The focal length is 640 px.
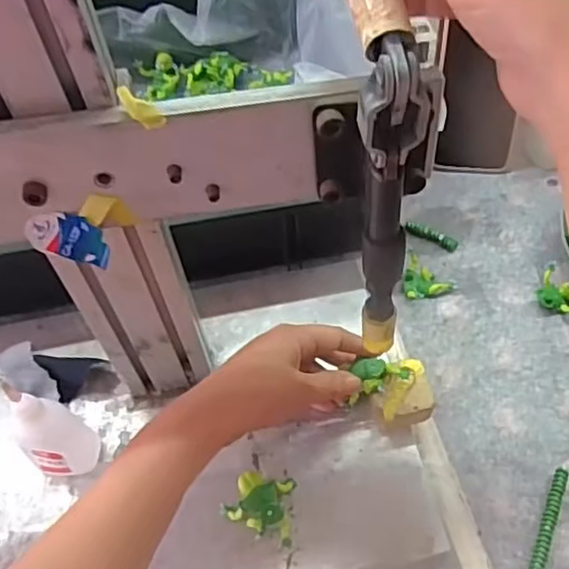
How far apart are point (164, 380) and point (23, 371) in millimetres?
96

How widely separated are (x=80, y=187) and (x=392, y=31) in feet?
0.516

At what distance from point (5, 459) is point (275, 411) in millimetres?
197

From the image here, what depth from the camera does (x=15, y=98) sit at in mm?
286

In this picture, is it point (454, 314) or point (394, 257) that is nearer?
point (394, 257)

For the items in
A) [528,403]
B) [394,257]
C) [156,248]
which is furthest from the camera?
[528,403]

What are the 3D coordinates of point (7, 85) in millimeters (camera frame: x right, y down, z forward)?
(-108, -78, 282)

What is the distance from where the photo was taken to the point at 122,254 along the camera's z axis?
36.0cm

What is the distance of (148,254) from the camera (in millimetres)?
362

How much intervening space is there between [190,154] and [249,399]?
5.69 inches

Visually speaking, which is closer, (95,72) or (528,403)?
(95,72)

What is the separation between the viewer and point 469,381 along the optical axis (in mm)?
471

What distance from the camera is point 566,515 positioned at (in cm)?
39.8

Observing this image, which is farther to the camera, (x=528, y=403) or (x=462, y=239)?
(x=462, y=239)

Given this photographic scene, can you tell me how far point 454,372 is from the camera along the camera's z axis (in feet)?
1.561

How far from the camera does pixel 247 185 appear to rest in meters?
0.324

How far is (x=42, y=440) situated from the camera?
0.405 m

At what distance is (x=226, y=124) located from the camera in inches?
11.79

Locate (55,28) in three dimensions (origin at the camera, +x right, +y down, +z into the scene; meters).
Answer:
(-0.084, -0.095, 0.267)

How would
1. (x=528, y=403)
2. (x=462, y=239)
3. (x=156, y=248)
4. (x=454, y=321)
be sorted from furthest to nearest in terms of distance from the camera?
(x=462, y=239)
(x=454, y=321)
(x=528, y=403)
(x=156, y=248)

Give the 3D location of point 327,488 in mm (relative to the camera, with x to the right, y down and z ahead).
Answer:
(29, 138, 419)

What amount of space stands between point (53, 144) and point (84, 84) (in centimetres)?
2.8

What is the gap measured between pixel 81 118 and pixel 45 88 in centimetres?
1.7
